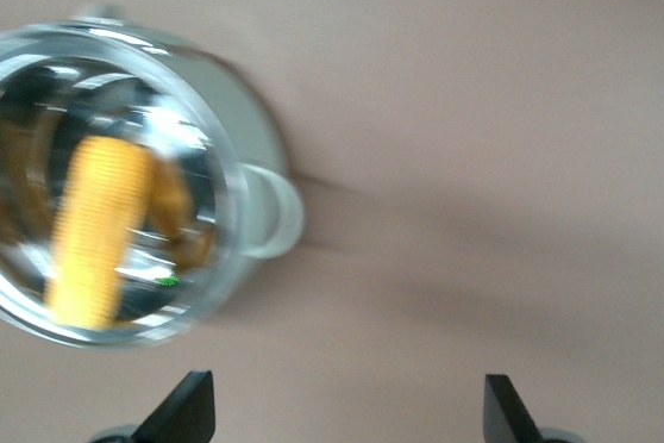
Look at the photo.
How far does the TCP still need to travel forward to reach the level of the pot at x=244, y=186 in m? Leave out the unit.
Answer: 0.185
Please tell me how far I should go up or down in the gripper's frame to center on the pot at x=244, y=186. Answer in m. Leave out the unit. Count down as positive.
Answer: -0.062
